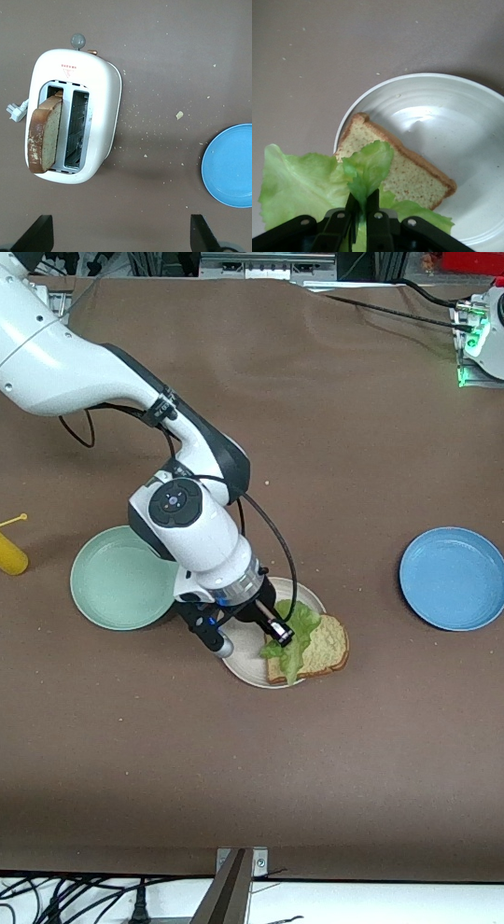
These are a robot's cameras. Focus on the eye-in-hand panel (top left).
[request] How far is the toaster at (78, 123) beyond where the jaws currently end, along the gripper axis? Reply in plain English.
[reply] The approach depth from the fingertips to the toaster at (78, 123) is about 266 millimeters.
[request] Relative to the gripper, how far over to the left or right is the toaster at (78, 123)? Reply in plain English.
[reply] The arm's lateral step to align the jaws with the toaster at (78, 123) is 97 millimeters left.
